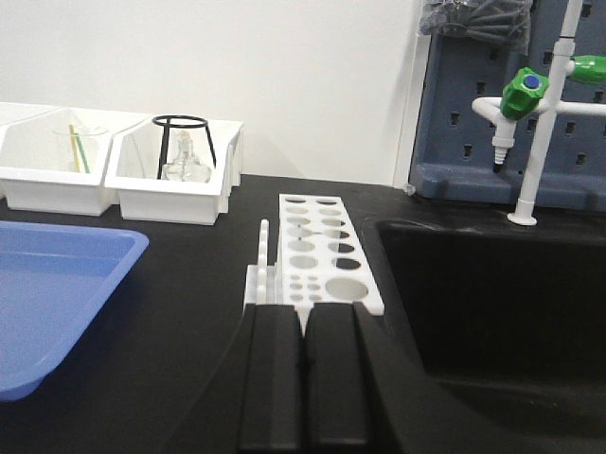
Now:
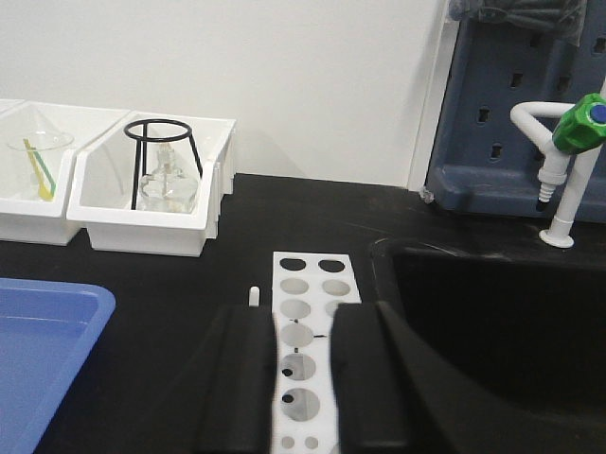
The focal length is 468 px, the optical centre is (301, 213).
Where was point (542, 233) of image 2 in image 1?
[509, 215]
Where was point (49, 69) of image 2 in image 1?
[83, 83]
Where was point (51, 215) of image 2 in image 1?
[91, 183]
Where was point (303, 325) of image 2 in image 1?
[304, 228]
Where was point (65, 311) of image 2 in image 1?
[105, 250]
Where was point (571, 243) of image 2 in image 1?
[534, 222]
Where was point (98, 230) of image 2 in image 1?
[129, 200]
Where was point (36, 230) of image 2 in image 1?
[75, 201]
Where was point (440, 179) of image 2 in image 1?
[420, 173]
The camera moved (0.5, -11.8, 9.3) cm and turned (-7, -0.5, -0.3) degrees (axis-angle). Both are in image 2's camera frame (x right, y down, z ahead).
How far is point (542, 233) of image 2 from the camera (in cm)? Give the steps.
In image 1: (509, 215)
Lens distortion: small
With the camera's turn undone = (509, 215) rotated by (7, 0.5, 0.3) degrees = (515, 159)
Shift in y = 159 - 233 = -74 px
Pixels from centre = 159 - 213 = -54 px
Depth = (focal length * move down - pixels from centre * move ahead) / shift = (468 * (-11.8) - (-54) * 9.3) / (-74) = (-5522.4 - (-502.2)) / (-74) = -5020.2 / (-74) = 67.8 cm
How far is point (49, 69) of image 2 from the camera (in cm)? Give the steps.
In image 1: (83, 83)
Lens distortion: small
With the camera's turn undone = (83, 83) rotated by (7, 0.5, 0.3) degrees = (80, 18)
Shift in y = 18 - 69 = -51 px
Pixels from centre = 18 - 213 = -195 px
Depth = (focal length * move down - pixels from centre * move ahead) / shift = (468 * (-11.8) - (-195) * 9.3) / (-51) = (-5522.4 - (-1813.5)) / (-51) = -3708.9 / (-51) = 72.7 cm
